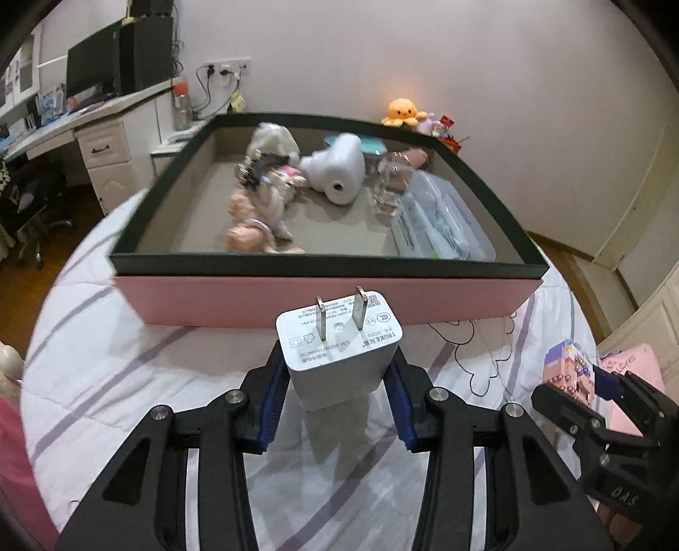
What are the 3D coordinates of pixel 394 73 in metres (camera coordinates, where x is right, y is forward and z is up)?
(0.295, 0.946, 0.987)

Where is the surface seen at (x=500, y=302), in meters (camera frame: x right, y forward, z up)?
(0.123, 0.162, -0.018)

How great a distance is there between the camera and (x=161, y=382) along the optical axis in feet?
0.37

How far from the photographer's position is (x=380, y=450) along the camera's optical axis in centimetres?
11.2

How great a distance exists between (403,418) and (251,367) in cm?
8.9

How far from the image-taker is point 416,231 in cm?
17.7

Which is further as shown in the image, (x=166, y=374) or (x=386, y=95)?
(x=386, y=95)

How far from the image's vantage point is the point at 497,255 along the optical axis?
19.8 cm

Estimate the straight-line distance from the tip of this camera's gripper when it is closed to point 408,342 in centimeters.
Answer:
5.5

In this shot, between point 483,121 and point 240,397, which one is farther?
point 483,121

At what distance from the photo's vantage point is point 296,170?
0.23 metres

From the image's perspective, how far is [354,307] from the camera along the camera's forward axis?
0.09m

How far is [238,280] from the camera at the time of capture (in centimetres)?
11.3

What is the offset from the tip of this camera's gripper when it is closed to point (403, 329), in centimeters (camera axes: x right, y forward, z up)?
(4.6, 3.2, 0.2)

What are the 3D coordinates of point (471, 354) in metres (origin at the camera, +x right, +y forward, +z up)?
(0.096, 0.156, -0.053)

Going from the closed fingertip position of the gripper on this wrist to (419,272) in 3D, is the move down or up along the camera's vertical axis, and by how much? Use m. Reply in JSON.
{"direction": "up", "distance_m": 0.038}

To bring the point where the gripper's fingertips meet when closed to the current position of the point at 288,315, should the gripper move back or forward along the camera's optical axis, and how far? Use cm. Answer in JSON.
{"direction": "back", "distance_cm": 4.5}

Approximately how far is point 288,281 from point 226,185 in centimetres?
17.2

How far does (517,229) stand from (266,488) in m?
0.24

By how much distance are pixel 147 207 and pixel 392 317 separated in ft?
0.51

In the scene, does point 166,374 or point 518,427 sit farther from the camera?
point 166,374

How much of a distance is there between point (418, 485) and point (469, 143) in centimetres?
159.0

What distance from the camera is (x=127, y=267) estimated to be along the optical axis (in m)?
0.10

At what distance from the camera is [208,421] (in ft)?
0.20

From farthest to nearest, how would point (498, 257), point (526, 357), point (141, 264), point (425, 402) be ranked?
1. point (498, 257)
2. point (526, 357)
3. point (141, 264)
4. point (425, 402)

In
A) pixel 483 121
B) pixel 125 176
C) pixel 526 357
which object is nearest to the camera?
pixel 526 357

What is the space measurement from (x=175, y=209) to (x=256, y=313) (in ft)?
0.39
